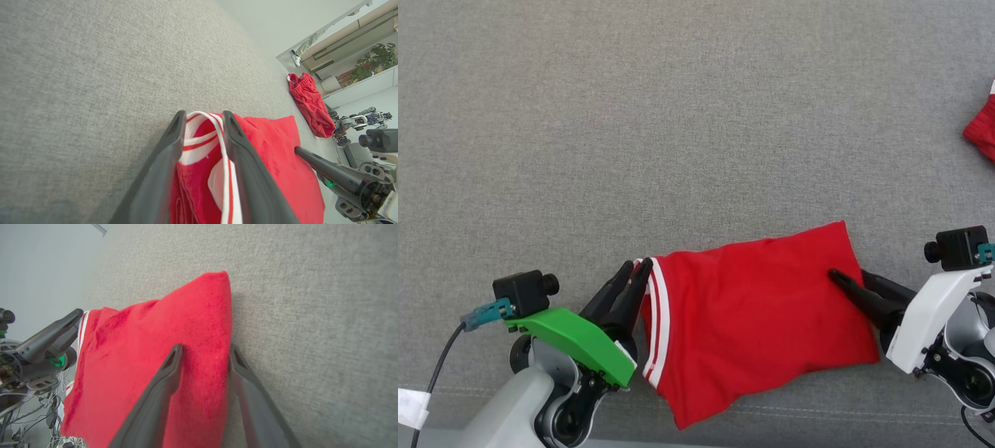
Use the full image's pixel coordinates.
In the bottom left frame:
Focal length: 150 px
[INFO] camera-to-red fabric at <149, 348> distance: 12.8 centimetres
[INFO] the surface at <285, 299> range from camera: 9.5 centimetres
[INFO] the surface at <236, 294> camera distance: 11.5 centimetres
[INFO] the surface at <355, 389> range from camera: 6.9 centimetres
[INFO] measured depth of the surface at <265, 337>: 9.7 centimetres
